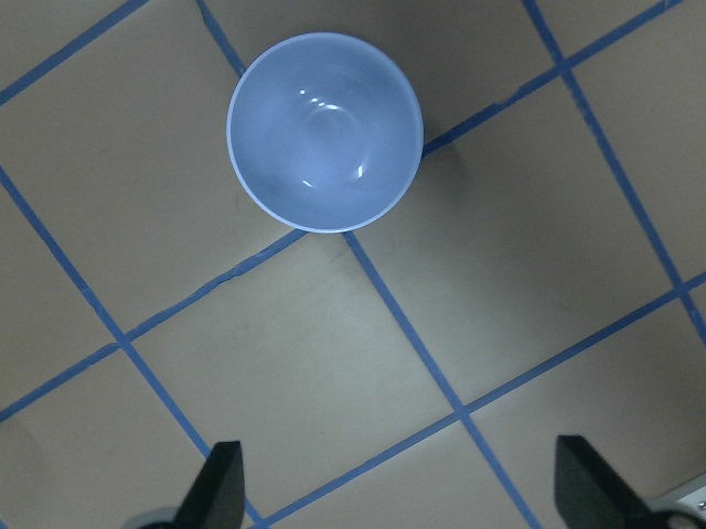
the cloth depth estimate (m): not in frame
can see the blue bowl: yes
